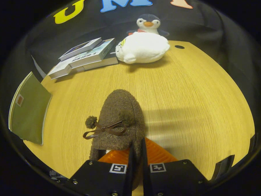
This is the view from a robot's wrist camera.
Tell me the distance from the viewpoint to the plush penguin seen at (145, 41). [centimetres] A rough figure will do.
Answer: Depth: 25 centimetres.
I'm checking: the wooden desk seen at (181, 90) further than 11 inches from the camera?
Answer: nope
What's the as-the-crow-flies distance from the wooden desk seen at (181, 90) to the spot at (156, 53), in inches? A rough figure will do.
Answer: ~6 inches
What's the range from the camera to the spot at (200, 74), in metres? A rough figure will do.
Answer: I'd say 0.25 metres.
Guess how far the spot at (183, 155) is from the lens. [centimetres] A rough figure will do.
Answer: Roughly 13 centimetres.
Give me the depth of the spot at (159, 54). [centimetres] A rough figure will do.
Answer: I'd estimate 26 centimetres.
